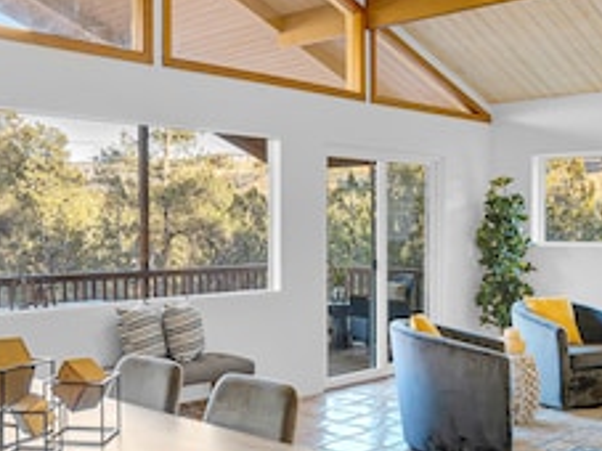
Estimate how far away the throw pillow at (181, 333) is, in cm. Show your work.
Edges: (183, 304), (183, 362)
True span ≈ 37.1 cm
Span in pixels = 362 - 304 = 58 px
Focal length ≈ 820 px
Depth = focal length × true span / span in pixels = 820 × 37.1 / 58 = 524.5 cm
